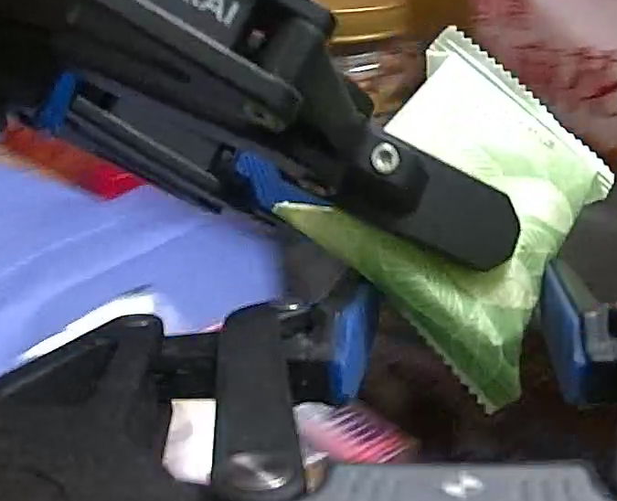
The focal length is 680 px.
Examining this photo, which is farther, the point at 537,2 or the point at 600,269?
the point at 537,2

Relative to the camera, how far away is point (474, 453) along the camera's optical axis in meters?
0.252

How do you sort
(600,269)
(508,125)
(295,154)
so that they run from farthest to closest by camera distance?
(600,269)
(508,125)
(295,154)

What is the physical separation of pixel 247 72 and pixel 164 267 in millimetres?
330

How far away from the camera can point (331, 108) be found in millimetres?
119

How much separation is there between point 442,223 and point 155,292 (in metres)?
0.286

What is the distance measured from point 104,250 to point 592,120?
30.9 cm

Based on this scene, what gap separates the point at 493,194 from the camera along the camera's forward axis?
0.139 m

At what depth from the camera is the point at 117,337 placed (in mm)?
92

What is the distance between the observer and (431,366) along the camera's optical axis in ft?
0.828

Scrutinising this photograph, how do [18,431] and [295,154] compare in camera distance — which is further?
[295,154]

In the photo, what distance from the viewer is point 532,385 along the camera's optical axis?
0.720 ft

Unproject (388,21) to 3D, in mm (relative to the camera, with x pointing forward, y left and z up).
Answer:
(378, -45, 132)

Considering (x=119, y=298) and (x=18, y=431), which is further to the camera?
(x=119, y=298)

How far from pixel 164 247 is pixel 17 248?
108 mm

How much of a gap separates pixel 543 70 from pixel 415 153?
219mm

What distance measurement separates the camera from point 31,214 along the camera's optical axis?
0.489 m

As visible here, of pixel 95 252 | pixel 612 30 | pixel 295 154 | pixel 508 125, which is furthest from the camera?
pixel 95 252

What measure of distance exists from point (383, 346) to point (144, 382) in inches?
7.56

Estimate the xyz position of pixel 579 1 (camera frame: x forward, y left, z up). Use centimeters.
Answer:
(29.5, -13.0, 11.9)

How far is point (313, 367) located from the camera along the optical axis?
0.098 m

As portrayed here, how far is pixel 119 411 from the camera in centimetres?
7.4

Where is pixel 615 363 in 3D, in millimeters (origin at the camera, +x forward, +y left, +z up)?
(93, -44, -18)
